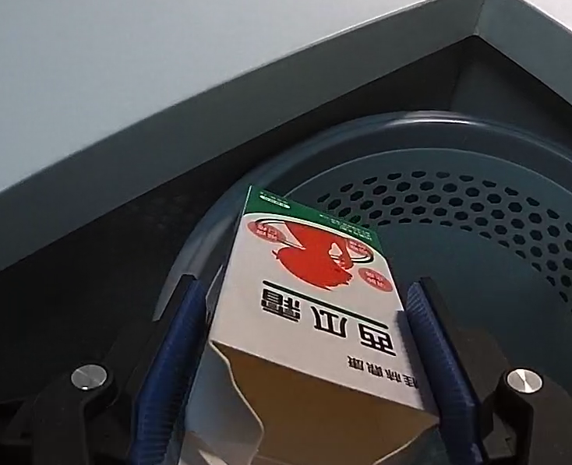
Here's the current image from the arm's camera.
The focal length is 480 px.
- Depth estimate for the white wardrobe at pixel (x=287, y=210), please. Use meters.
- no white wardrobe visible
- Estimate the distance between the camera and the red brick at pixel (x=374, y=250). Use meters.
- not in view
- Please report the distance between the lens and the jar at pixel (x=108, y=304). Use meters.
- can't see any jar
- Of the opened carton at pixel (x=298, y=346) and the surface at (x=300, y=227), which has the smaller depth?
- the opened carton at pixel (x=298, y=346)
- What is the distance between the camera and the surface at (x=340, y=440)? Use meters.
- roughly 0.085 metres
